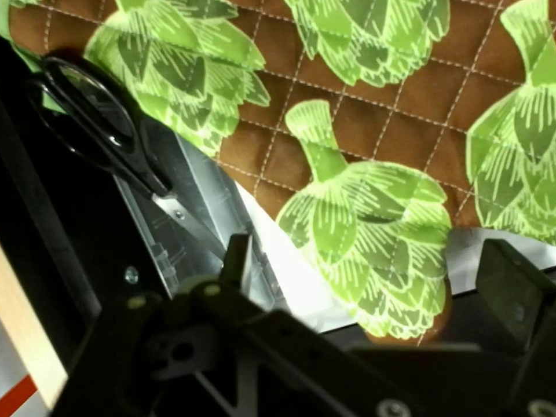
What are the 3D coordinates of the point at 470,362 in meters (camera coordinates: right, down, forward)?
(0.042, 0.034, 0.092)

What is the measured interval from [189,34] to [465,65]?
11.3 cm

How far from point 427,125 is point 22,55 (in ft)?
0.590

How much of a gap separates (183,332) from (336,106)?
4.44 inches

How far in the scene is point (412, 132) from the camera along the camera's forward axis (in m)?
0.174

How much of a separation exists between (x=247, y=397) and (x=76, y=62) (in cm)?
15.9

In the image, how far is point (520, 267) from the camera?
0.133 m

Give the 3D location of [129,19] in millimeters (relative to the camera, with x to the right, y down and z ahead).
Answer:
(-63, -80, 182)

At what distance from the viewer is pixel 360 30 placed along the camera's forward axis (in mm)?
169

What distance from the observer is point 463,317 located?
20.0cm

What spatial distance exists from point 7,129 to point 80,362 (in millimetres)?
142

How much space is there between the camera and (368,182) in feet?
0.595

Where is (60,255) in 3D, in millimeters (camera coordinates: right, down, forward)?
(-97, 21, 194)

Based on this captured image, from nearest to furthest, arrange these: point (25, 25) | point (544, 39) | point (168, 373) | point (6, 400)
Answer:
1. point (168, 373)
2. point (544, 39)
3. point (25, 25)
4. point (6, 400)

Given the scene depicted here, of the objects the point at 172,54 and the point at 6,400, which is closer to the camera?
the point at 172,54

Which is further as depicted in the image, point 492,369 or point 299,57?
point 299,57

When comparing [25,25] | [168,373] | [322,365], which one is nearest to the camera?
[322,365]

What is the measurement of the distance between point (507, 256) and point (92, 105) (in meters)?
0.181

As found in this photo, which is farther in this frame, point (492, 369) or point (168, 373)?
point (168, 373)

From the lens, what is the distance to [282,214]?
0.193 meters

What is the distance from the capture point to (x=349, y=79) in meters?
0.175

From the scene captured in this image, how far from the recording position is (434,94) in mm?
169

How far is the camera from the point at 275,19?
177 millimetres
